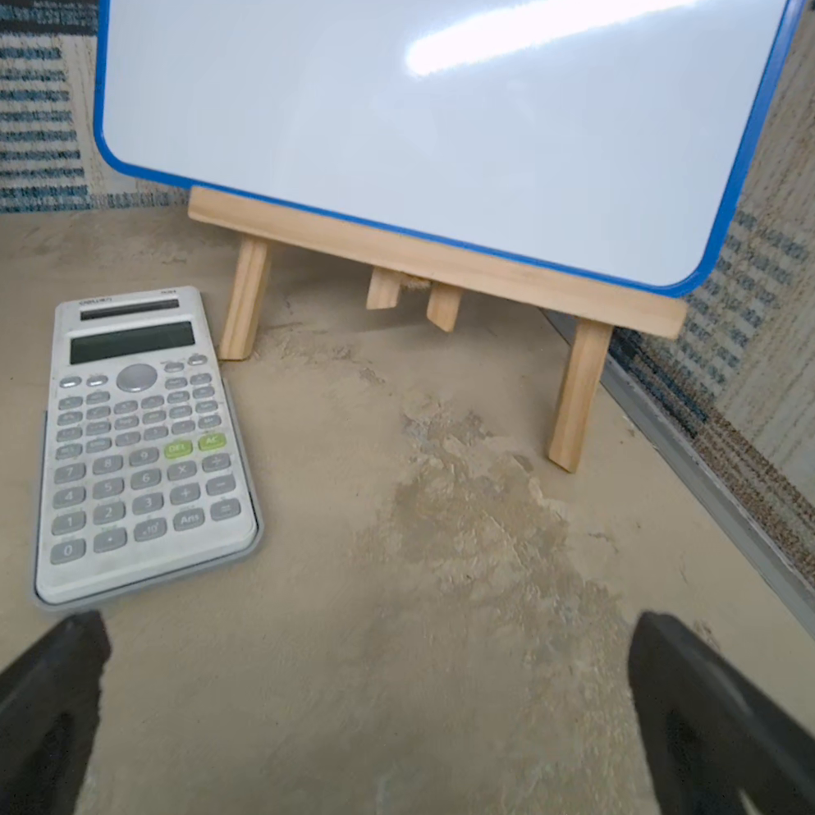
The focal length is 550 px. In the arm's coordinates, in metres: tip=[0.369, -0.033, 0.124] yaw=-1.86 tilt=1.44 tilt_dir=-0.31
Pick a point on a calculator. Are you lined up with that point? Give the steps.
Calculator: at (144, 487)
Going straight down, the gripper lands: below the picture
Error right in the picture ≈ -0.085 m
Error up in the picture ≈ 0.104 m
Picture right, in the arm's axes = (cos(yaw), sin(yaw)) = (cos(-1.86), sin(-1.86)) = (-0.285, -0.958)
Picture up, in the arm's axes = (-sin(yaw), cos(yaw)) = (0.958, -0.285)
Move = error right * picture right + error up * picture up = -0.085 * (-0.285, -0.958) + 0.104 * (0.958, -0.285) = (0.124, 0.052) m
New position = tip + move = (0.369, -0.033) + (0.124, 0.052) = (0.493, 0.019) m
Length of the move = sqrt(0.124^2 + 0.052^2) = 0.134 m
Lined up (within 0.02 m)? 0.134 >= 0.02, so no
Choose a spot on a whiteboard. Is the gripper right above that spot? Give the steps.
Whiteboard: at (468, 46)
Going straight down, the gripper lands: below the picture
Error right in the picture ≈ 0.035 m
Error up in the picture ≈ 0.208 m
Picture right, in the arm's axes = (cos(yaw), sin(yaw)) = (cos(-1.86), sin(-1.86)) = (-0.285, -0.958)
Picture up, in the arm's axes = (-sin(yaw), cos(yaw)) = (0.958, -0.285)
Move = error right * picture right + error up * picture up = 0.035 * (-0.285, -0.958) + 0.208 * (0.958, -0.285) = (0.189, -0.093) m
New position = tip + move = (0.369, -0.033) + (0.189, -0.093) = (0.558, -0.126) m
Length of the move = sqrt(0.189^2 + (-0.093)^2) = 0.211 m
Lined up (within 0.02 m)? 0.211 >= 0.02, so no
